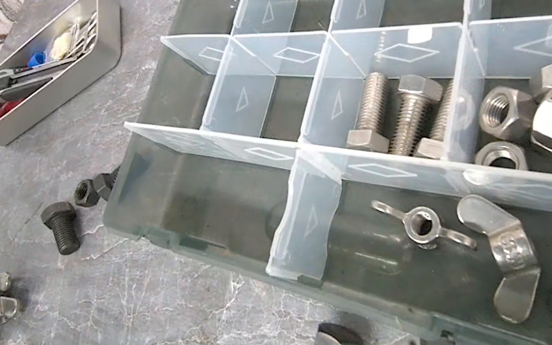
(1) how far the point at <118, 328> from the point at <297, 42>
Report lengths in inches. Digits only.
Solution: 9.3
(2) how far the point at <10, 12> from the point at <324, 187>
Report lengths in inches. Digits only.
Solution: 24.9
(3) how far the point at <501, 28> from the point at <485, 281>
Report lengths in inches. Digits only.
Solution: 4.4
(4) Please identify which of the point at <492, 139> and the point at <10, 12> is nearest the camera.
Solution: point at <492, 139>
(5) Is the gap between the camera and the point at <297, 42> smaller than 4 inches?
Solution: no
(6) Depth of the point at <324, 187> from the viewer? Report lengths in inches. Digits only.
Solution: 9.8
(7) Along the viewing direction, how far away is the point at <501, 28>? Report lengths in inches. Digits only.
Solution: 7.4
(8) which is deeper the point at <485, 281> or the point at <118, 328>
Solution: point at <118, 328>
